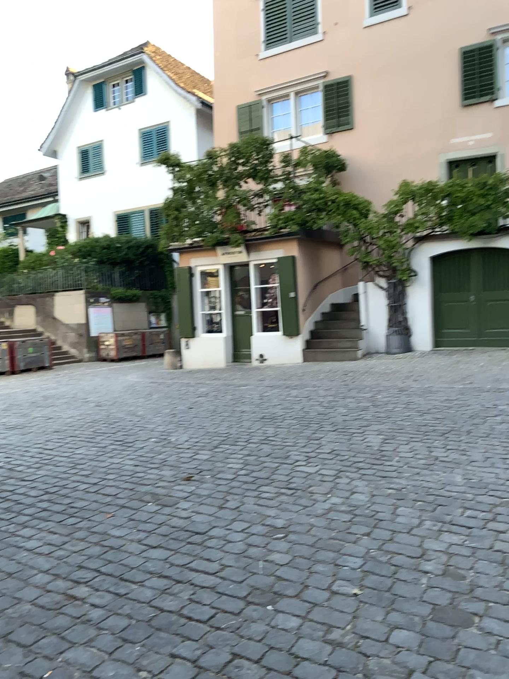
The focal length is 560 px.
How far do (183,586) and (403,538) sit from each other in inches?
47.8

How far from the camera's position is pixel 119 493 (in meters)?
4.14

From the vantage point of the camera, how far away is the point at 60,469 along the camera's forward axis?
4.87 meters

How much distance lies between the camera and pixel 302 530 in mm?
3260

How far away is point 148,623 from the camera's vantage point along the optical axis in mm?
2438

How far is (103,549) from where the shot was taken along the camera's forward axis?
10.5 feet

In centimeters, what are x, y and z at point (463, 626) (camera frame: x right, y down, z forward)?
(85, 119, 229)

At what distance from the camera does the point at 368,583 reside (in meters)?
2.63

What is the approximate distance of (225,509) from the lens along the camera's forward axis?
369 cm

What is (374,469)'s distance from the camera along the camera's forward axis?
4.28 meters

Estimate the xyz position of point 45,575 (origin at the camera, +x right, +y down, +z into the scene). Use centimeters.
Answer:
(-108, 126, 292)

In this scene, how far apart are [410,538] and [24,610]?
1.98 m

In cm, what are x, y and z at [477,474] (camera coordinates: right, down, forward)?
(158, 101, 399)

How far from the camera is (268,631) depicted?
2328 millimetres
